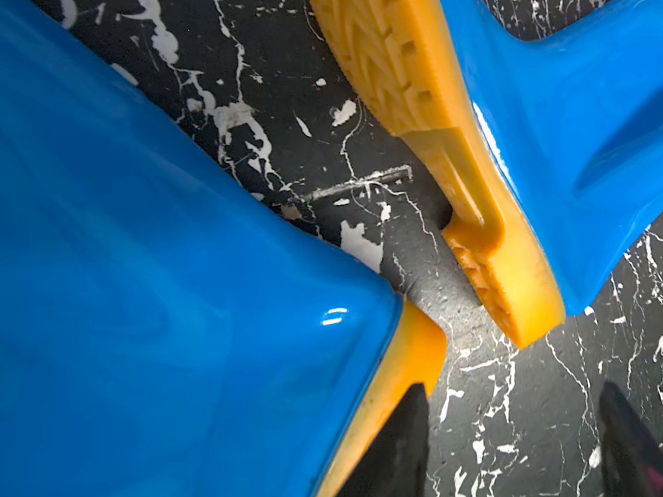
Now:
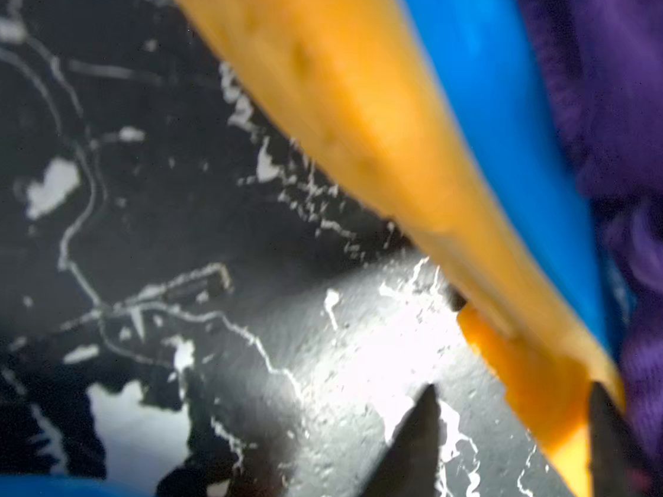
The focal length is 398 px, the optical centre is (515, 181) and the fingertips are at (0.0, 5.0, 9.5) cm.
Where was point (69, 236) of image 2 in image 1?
[347, 139]
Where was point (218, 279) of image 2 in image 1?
[406, 173]
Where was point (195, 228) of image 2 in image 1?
[399, 144]
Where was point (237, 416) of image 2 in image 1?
[404, 255]
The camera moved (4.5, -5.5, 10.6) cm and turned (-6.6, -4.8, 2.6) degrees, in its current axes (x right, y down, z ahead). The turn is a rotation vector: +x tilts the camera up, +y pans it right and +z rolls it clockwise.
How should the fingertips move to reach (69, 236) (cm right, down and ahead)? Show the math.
Same point in image 1: (347, 139)
Lens distortion: small
Without the rotation = (347, 139) rotated by (6.6, 4.8, -2.6) degrees = (380, 101)
Parallax in x = 380 - 69 = 311 px
Pixels from centre = 380 - 515 = -135 px
Depth = (focal length × move right - pixels from centre × move ahead) / parallax = (398 × 4.5 - (-135) × 10.6) / 311 = (1791 - (-1431)) / 311 = 3222 / 311 = 10.4 cm
Right of the camera = (x - centre x) × depth / focal length = (69 - 515) × 10.4 / 398 = -11.7 cm
Down from the camera = (y - centre y) × depth / focal length = (236 - 181) × 10.4 / 398 = 1.4 cm
Offset = (right, down, depth) - fingertips = (-11.7, 1.4, 10.4) - (0.0, 5.0, 9.5) = (-11.7, -3.6, 0.9) cm
Between the fingers? no
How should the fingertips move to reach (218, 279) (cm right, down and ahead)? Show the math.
Same point in image 1: (406, 173)
Lens distortion: small
Without the rotation = (406, 173) rotated by (6.6, 4.8, -2.6) degrees = (439, 132)
Parallax in x = 439 - 218 = 221 px
Pixels from centre = 439 - 515 = -76 px
Depth = (focal length × move right - pixels from centre × move ahead) / parallax = (398 × 4.5 - (-76) × 10.6) / 221 = (1791 - (-805.6)) / 221 = 2596.6 / 221 = 11.7 cm
Right of the camera ≈ -8.7 cm
Down from the camera ≈ 2.7 cm
Offset = (right, down, depth) - fingertips = (-8.7, 2.7, 11.7) - (0.0, 5.0, 9.5) = (-8.7, -2.3, 2.2) cm
Between the fingers? no
